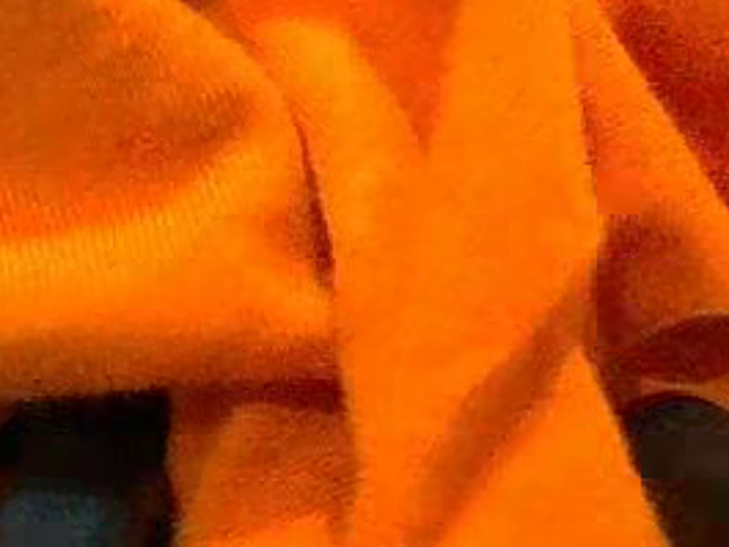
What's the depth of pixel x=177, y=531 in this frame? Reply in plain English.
That's 7.3 centimeters.
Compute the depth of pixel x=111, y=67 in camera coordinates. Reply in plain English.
The depth is 7.2 centimeters.
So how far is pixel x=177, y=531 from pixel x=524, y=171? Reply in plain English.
Around 3.2 centimeters, point to point.
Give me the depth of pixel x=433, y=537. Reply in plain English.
About 6.3 centimeters from the camera.
